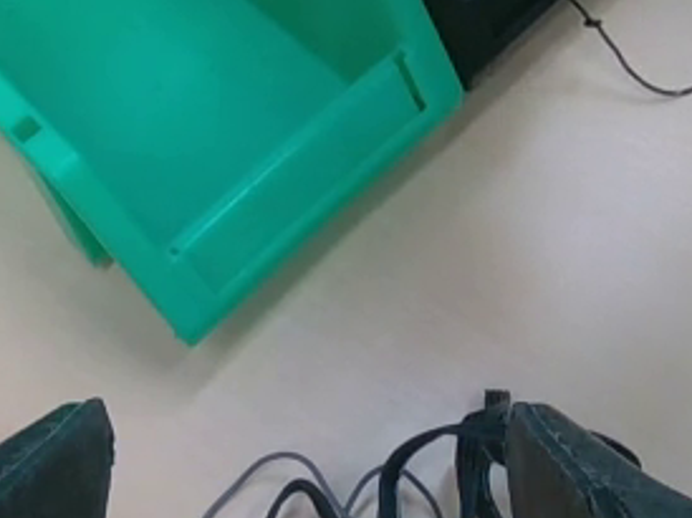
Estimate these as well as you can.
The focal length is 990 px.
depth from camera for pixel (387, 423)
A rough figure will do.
approximately 30 cm
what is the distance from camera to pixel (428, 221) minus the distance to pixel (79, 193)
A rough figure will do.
approximately 7 cm
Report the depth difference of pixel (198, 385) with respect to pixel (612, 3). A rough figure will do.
approximately -6 cm
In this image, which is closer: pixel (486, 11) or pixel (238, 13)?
pixel (486, 11)
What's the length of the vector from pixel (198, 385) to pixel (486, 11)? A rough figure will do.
approximately 15 cm
